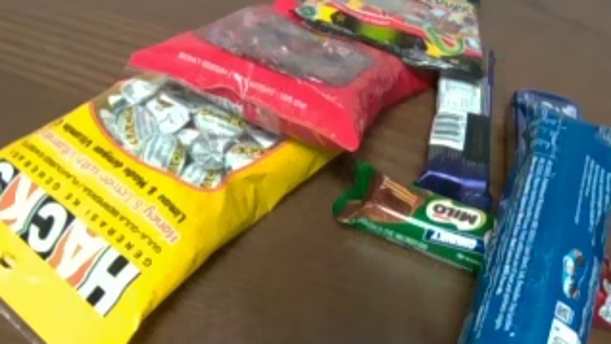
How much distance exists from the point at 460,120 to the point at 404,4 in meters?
0.110

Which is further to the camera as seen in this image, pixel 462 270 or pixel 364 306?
pixel 462 270

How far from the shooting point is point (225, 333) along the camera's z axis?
250mm

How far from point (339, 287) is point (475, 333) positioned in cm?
6.9

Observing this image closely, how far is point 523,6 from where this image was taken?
0.480 meters

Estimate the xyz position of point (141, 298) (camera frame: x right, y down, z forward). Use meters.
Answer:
(-0.062, 0.048, 0.233)

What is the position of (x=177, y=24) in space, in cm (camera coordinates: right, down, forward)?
(-8.1, -9.4, 39.6)

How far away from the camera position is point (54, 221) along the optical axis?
246 millimetres

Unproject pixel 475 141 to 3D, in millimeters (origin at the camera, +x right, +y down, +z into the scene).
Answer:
(89, -16, 327)

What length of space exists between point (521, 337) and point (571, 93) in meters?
0.242

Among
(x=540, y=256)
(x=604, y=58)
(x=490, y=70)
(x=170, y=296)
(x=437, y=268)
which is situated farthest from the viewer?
(x=604, y=58)

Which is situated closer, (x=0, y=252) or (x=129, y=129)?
(x=0, y=252)

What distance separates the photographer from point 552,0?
0.492 m

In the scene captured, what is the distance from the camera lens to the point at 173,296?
0.845ft

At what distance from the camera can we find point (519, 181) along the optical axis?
263 mm

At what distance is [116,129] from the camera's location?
272 mm

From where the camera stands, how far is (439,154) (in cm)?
31.8

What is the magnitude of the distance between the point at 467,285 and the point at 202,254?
0.121 metres

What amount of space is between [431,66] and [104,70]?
18.6 centimetres

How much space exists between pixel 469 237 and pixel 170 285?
133 mm

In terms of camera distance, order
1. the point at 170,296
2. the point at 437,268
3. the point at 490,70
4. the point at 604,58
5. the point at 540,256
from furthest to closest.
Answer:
the point at 604,58, the point at 490,70, the point at 437,268, the point at 170,296, the point at 540,256

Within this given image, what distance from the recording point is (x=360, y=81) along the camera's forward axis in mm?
298
